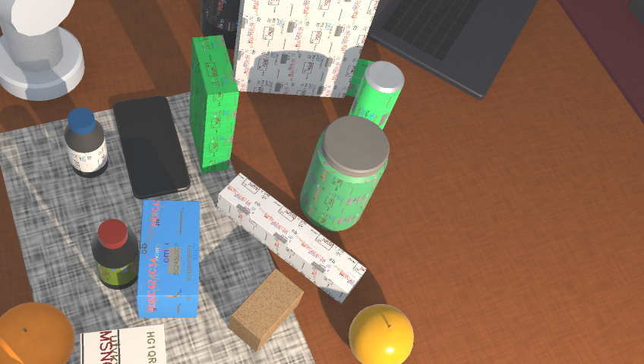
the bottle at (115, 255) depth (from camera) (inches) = 28.8
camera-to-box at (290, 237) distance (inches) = 32.8
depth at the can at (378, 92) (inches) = 34.0
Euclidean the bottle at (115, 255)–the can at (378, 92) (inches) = 14.9
